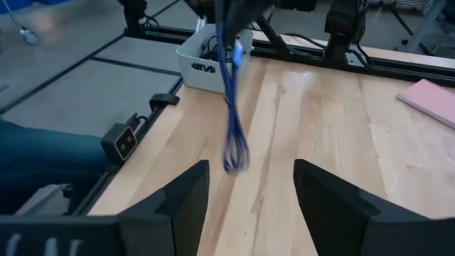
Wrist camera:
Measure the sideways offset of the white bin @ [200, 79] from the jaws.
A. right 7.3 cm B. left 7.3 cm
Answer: B.
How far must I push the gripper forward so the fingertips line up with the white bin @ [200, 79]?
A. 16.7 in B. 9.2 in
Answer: A.
